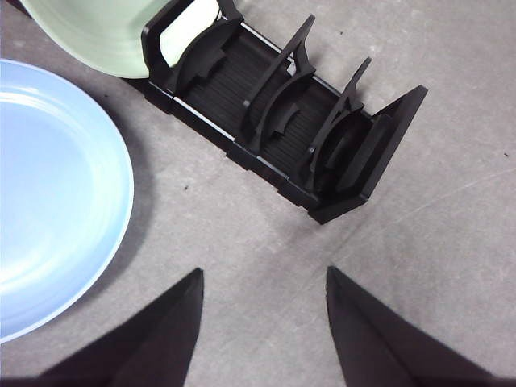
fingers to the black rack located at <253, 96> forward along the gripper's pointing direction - 15.6 centimetres
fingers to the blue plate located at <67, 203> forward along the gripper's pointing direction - 14.6 centimetres
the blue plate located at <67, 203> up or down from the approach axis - Down
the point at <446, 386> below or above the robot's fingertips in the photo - Below
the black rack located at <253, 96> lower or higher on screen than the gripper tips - Higher
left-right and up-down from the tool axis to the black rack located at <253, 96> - Left by 0.8 centimetres; up by 4.3 centimetres
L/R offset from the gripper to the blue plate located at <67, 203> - Left by 14.7 centimetres
